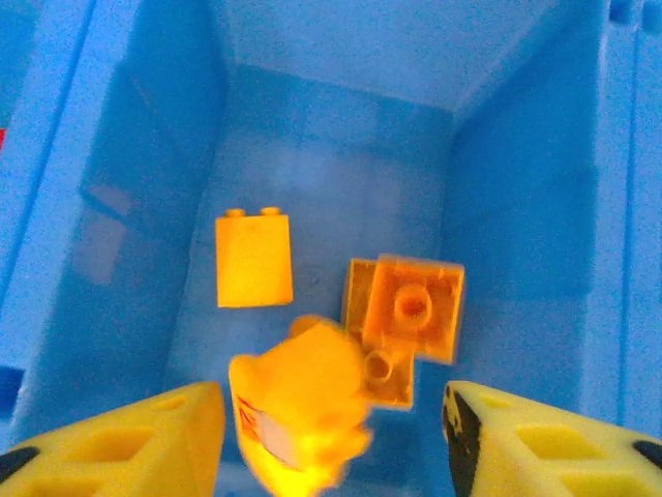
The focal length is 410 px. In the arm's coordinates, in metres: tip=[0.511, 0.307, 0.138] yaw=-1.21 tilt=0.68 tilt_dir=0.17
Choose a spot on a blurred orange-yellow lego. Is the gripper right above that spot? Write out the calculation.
Blurred orange-yellow lego: pixel (300, 405)
Going straight down, the gripper lands at: (317, 387)
Offset right in the picture ≈ -0.005 m
Offset up in the picture ≈ -0.005 m
Picture right, in the arm's axes = (cos(yaw), sin(yaw)) = (cos(-1.21), sin(-1.21)) = (0.353, -0.936)
Picture up, in the arm's axes = (-sin(yaw), cos(yaw)) = (0.936, 0.353)
Move = offset right × picture right + offset up × picture up = -0.005 × (0.353, -0.936) + (-0.005) × (0.936, 0.353) = (-0.006, 0.003) m
New position = tip + move = (0.511, 0.307) + (-0.006, 0.003) = (0.505, 0.310) m
Distance to move = √((-0.006)² + 0.003²) = 0.007 m
Lined up (within 0.02 m)? 0.007 < 0.02, so yes
